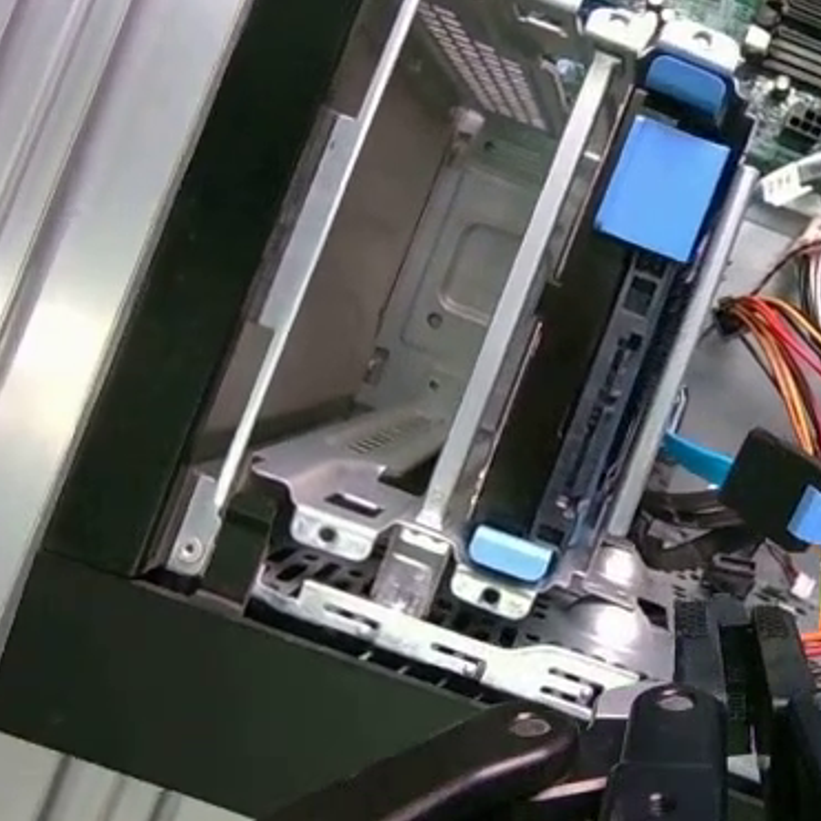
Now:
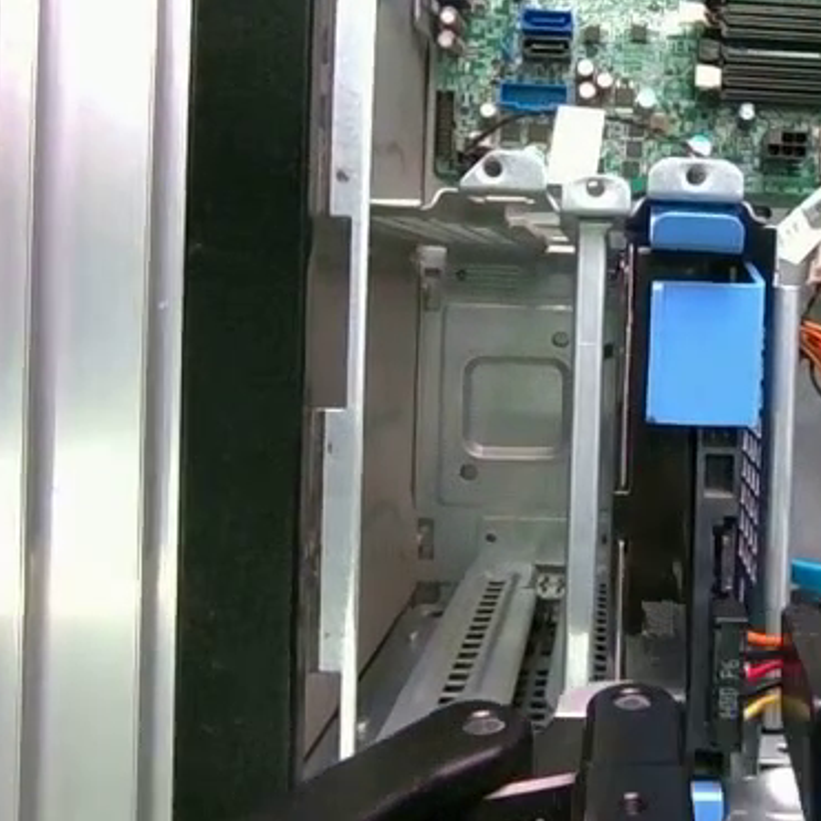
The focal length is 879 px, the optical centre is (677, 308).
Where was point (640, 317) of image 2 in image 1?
[618, 138]
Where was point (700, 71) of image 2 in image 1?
[752, 31]
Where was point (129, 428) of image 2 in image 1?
[156, 183]
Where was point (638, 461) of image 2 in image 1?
[577, 259]
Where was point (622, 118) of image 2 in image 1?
hidden
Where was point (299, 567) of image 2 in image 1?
[273, 226]
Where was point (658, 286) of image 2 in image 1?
[640, 119]
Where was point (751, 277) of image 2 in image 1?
[722, 143]
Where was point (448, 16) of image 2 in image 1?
out of view
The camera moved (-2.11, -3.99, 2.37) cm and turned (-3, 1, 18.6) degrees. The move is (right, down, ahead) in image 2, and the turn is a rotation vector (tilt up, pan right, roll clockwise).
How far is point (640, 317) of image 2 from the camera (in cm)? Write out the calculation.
In image 1: (618, 138)
Lens distortion: small
With the camera's turn undone = (618, 138) rotated by (3, -1, -18.6) degrees = (543, 121)
Shift in y = 121 − 317 = -196 px
Pixels from centre = 121 − 308 = -187 px
Depth = (focal length × move down − pixels from centre × move ahead) ÷ shift = (879 × (-3.99) − (-187) × 2.37) ÷ (-196) = (-3507.21 − (-443.19)) ÷ (-196) = -3064.02 ÷ (-196) = 15.6 cm
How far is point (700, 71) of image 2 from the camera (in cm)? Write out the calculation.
In image 1: (752, 31)
Lens distortion: small
With the camera's turn undone = (752, 31) rotated by (3, -1, -18.6) degrees = (637, -27)
Shift in y = -27 − 71 = -98 px
Pixels from centre = -27 − 308 = -335 px
Depth = (focal length × move down − pixels from centre × move ahead) ÷ shift = (879 × (-3.99) − (-335) × 2.37) ÷ (-98) = (-3507.21 − (-793.95)) ÷ (-98) = -2713.26 ÷ (-98) = 27.7 cm
